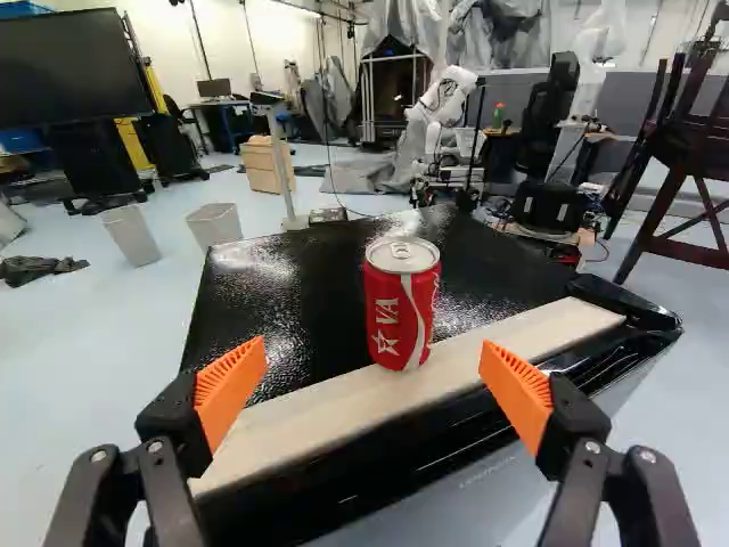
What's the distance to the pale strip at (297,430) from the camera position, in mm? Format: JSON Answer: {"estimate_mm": 204}
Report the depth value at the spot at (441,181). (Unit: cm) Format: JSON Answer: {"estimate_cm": 223.3}
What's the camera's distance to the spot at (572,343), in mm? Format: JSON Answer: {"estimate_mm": 261}
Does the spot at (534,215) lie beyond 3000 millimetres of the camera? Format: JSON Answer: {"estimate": false}
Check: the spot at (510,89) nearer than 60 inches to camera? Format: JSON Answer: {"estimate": false}
